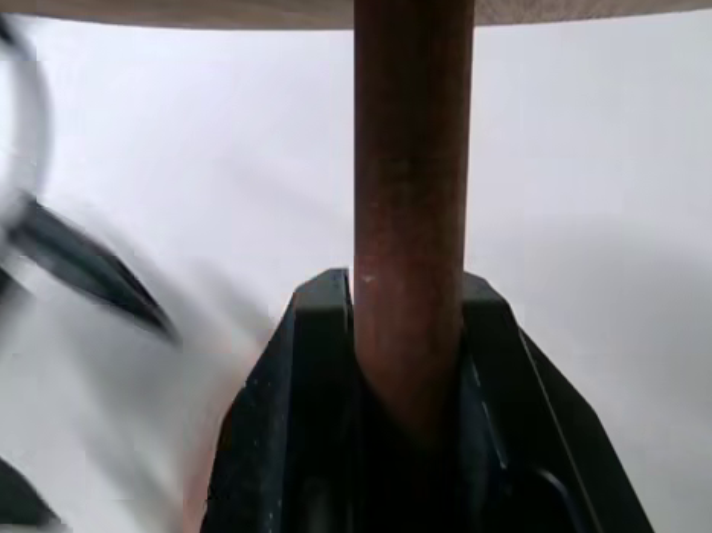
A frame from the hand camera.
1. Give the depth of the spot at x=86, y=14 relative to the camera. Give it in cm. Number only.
7.2
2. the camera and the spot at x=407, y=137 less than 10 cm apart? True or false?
True.
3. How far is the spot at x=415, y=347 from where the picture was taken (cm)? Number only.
6.6
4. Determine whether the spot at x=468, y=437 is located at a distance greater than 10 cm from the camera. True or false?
False.
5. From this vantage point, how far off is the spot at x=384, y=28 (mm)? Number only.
63
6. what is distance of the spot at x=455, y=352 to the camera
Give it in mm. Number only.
69
